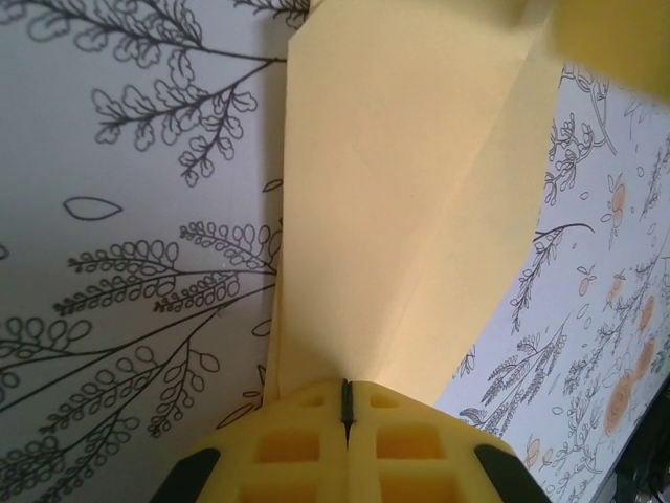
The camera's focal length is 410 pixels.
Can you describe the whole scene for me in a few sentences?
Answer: A pale yellow, folded-looking sheet lies on a white surface decorated with dark line drawings of leafy sprigs and some orange fruit-like shapes. Your yellow gripper fingers reach in from the bottom edge, meeting at the near end of the sheet. A blurry yellow shape fills the top right corner.
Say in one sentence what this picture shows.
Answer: Your yellow gripper is at a piece of pale yellow, paper-like material lying on a white surface printed with leafy branches.
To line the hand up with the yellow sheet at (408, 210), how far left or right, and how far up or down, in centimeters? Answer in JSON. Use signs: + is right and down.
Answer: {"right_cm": 1.4, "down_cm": -3.9}
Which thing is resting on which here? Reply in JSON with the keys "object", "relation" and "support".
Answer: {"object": "pale yellow sheet", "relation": "on", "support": "white surface with a leafy print"}
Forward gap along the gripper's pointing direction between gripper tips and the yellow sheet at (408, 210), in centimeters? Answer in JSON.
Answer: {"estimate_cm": 2.0}
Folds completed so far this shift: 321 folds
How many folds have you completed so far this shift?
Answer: 321 folds
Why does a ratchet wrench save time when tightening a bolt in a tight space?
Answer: It lets you swing the handle back without turning the bolt, so you don't have to lift the wrench off and refit it.
